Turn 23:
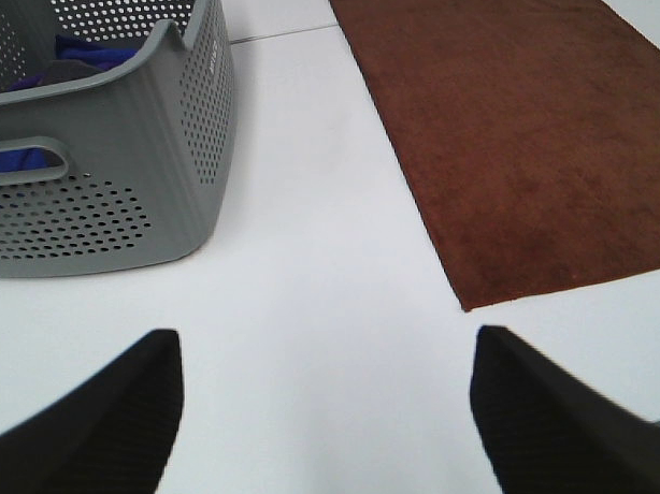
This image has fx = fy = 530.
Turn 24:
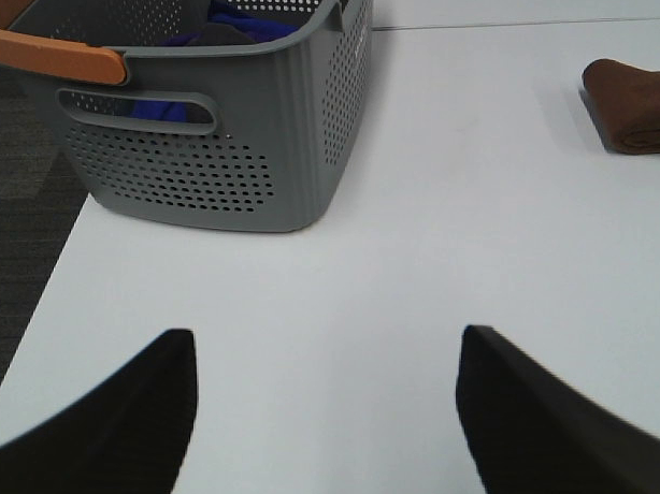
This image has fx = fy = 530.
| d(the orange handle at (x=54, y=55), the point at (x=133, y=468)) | 331 mm |
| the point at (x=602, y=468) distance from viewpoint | 68 mm |
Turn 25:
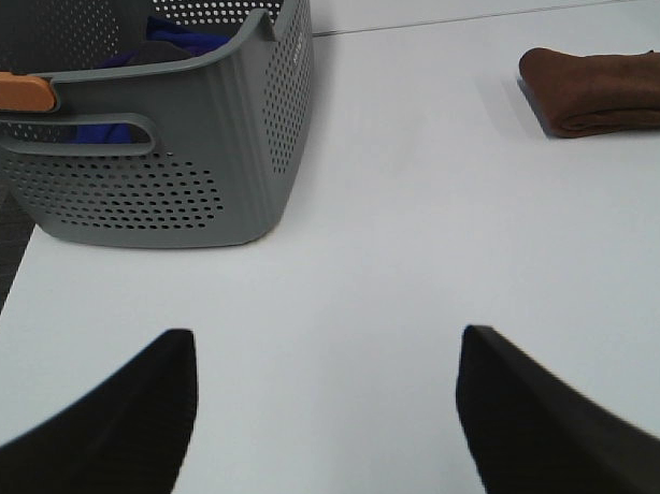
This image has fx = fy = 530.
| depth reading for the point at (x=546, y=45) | 623 mm |
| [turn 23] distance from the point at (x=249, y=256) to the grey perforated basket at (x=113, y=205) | 118 mm |
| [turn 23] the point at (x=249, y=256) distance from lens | 457 mm |
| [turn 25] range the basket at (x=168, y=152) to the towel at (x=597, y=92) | 389 mm |
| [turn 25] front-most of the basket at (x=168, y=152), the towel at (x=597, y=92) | the basket |
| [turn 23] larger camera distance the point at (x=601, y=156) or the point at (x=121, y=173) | the point at (x=601, y=156) |
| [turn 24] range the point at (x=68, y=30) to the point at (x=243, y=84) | 207 mm |
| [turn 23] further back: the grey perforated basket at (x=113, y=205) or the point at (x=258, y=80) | the point at (x=258, y=80) |
